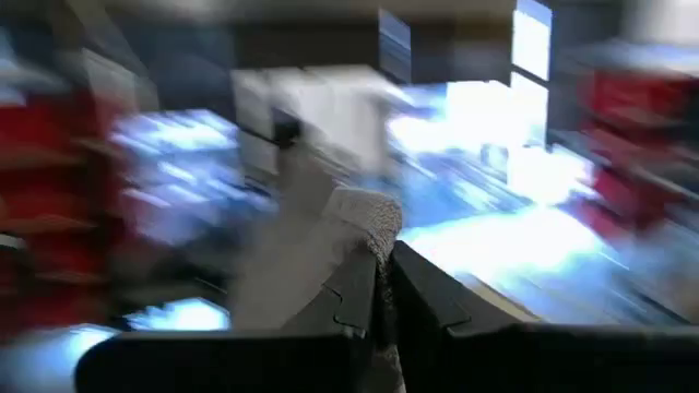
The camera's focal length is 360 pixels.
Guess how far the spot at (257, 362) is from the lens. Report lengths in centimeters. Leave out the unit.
3.4
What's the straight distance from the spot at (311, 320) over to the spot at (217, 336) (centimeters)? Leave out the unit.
2.8
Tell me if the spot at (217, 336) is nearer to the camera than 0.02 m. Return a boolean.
False
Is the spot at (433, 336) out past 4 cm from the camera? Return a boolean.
True
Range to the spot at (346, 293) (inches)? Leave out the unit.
2.8
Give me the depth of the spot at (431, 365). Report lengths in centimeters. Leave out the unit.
6.6
